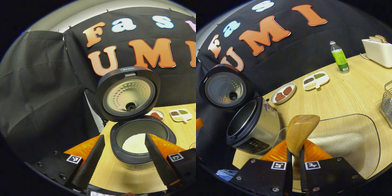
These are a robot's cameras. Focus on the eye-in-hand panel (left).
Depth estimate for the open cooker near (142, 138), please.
13.1 inches
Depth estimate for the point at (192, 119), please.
11.5 inches
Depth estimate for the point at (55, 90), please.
28.2 inches
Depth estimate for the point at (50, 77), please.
27.0 inches
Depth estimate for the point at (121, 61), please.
26.1 inches
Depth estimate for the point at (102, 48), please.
27.6 inches
